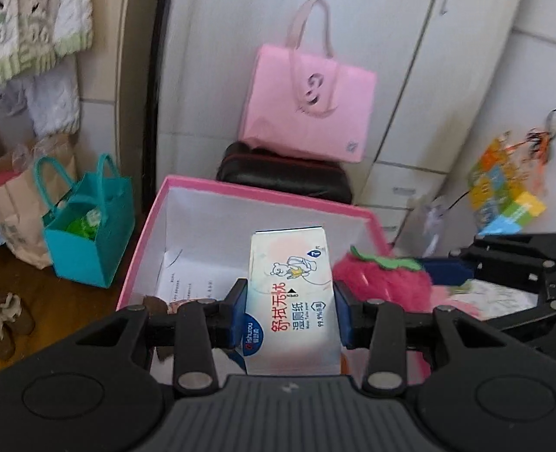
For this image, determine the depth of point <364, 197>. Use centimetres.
114.9
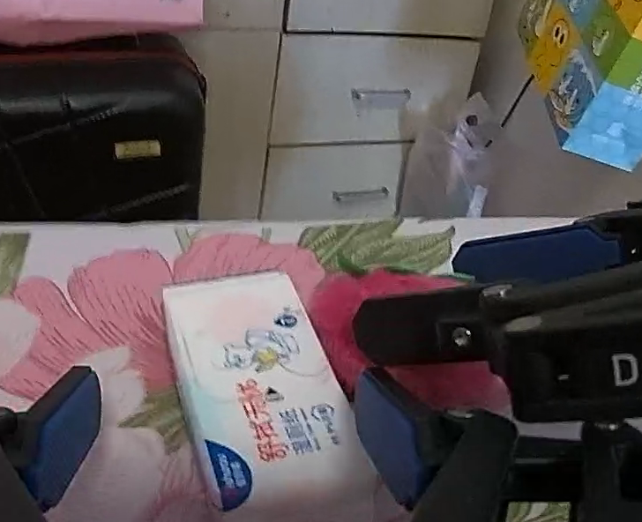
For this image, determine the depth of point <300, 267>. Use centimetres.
25.1
